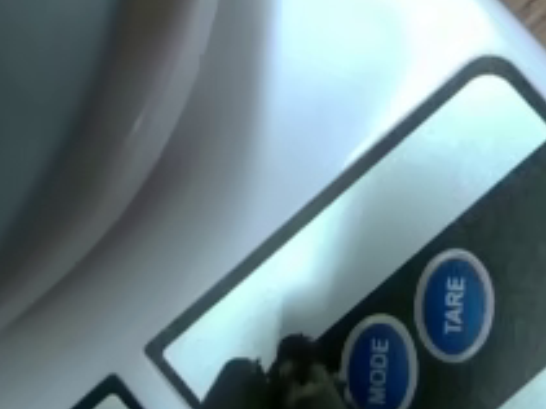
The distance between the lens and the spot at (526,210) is 12 cm.
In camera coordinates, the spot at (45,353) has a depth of 13 cm.
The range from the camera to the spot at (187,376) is 13 cm.
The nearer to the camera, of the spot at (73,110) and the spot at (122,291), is the spot at (73,110).
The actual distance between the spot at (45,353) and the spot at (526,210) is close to 7 cm.
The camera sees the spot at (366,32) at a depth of 12 cm.
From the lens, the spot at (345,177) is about 12 cm away.
